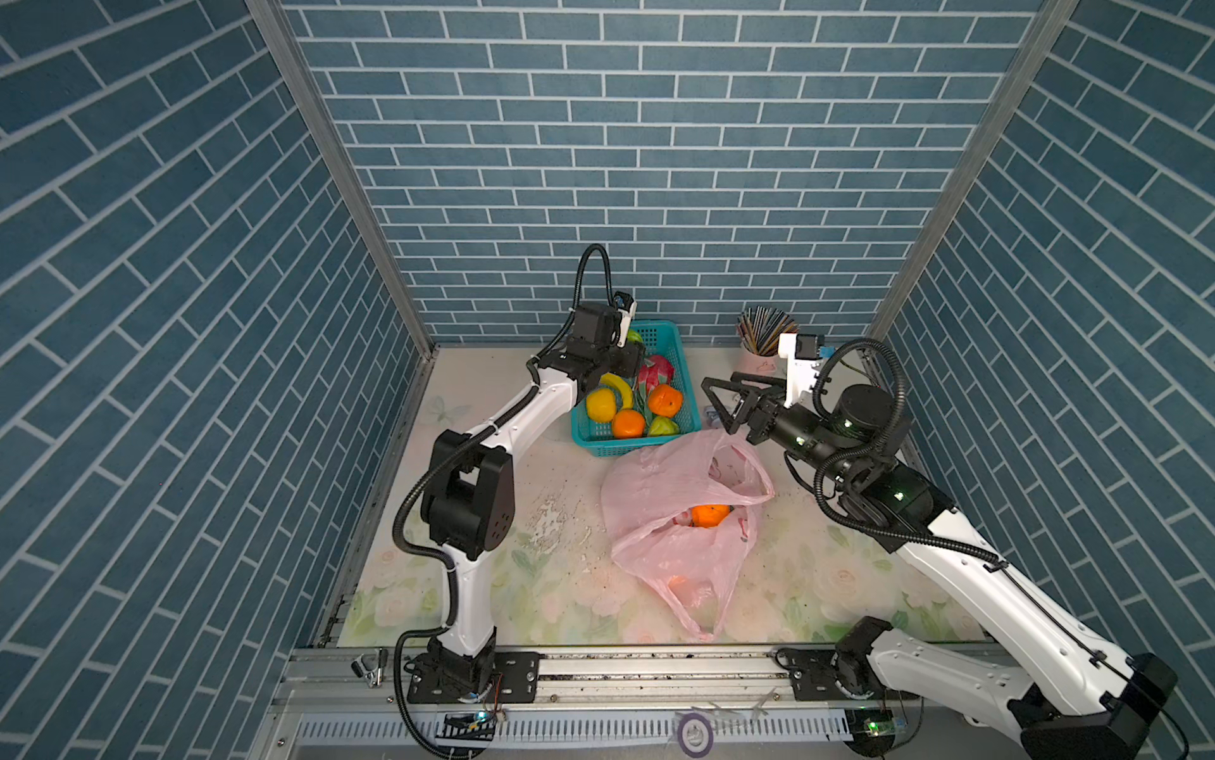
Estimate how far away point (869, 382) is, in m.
1.176
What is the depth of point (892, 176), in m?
0.927
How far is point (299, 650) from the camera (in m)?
0.793
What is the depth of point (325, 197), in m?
0.875
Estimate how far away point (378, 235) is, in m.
0.995
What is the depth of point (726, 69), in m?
0.779
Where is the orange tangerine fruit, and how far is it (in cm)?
(628, 424), 103.6 cm
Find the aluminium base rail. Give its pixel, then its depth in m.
(696, 690), 0.747 m
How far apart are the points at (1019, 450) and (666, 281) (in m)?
0.755
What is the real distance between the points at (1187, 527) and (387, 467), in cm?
131.5
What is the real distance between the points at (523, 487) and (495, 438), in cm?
45.4
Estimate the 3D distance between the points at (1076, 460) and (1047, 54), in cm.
64.3
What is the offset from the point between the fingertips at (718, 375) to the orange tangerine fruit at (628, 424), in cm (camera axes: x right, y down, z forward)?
-12.7, 9.8, 39.6
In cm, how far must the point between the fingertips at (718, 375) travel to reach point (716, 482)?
19.3
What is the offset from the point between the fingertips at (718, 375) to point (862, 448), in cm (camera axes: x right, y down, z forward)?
12.3, 8.0, -15.0
